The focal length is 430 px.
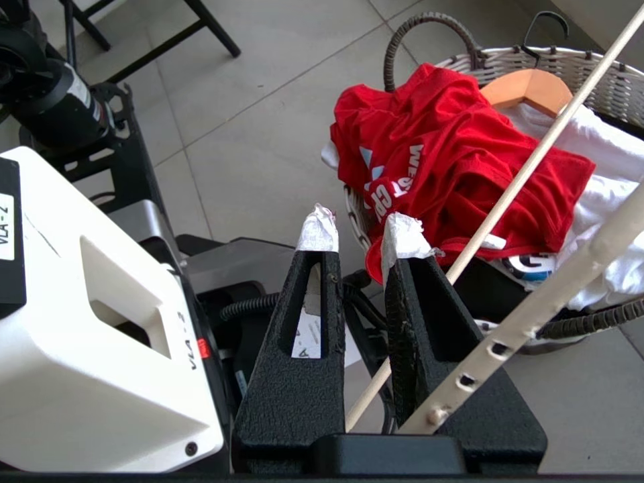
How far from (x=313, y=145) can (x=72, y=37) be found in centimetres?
74.8

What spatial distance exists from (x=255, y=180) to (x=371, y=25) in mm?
473

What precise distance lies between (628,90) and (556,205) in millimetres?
181

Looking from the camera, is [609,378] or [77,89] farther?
[609,378]

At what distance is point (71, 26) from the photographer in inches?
46.66

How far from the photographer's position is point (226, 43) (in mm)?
1157

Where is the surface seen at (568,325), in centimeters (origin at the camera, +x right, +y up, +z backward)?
(20.1, -6.8, -35.2)

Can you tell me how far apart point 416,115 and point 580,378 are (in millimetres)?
505

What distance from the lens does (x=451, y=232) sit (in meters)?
0.434

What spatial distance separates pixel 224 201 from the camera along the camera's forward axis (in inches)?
40.80

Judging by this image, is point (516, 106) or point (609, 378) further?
point (609, 378)

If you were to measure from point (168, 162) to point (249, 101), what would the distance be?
0.876 feet

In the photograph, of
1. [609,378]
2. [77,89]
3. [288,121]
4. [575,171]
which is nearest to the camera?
[575,171]

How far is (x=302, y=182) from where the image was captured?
38.32 inches

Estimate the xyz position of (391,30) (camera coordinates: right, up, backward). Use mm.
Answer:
(166, 503, -1036)

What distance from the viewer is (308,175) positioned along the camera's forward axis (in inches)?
38.43

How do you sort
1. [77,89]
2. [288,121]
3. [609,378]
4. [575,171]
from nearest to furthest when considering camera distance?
[575,171]
[77,89]
[609,378]
[288,121]

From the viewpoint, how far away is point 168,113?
1.220 m

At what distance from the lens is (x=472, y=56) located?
21.49 inches

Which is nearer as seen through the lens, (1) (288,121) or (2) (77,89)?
(2) (77,89)

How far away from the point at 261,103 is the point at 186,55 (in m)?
0.358

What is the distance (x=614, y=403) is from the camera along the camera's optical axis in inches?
25.13

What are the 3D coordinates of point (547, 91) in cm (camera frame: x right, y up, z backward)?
(25.1, 16.6, -48.0)
